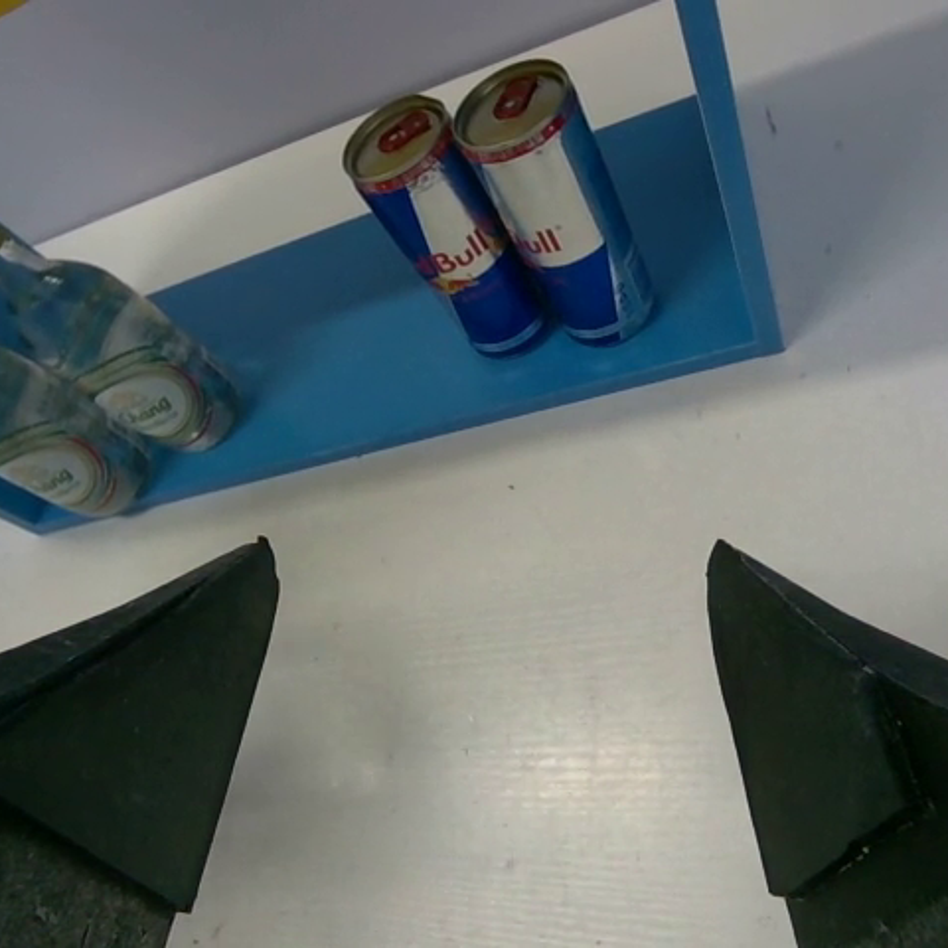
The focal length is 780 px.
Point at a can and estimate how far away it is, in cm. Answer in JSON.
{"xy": [524, 133], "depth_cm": 29.8}
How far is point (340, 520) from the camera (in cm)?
43.3
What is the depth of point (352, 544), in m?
0.422
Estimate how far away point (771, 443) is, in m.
0.354
